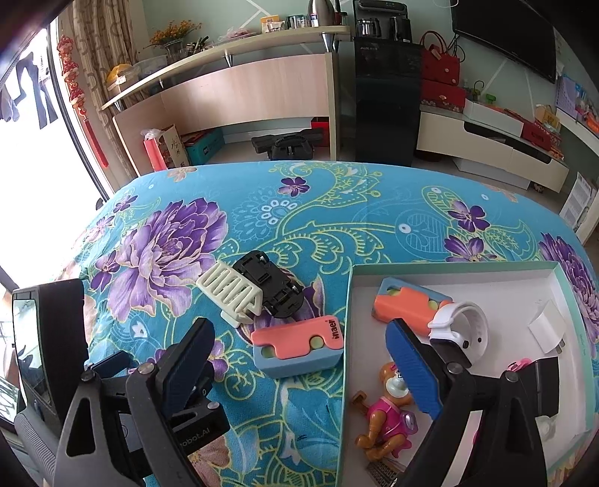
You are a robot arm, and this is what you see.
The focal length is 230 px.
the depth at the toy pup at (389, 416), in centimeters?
About 11.1 centimeters.

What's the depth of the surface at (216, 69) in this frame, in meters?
About 1.097 meters.

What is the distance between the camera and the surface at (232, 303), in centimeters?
About 16.4 centimeters.

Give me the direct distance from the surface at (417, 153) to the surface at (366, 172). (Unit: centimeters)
About 113.7 centimeters.

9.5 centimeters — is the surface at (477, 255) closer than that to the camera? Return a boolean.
False

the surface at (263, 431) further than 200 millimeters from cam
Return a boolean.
False

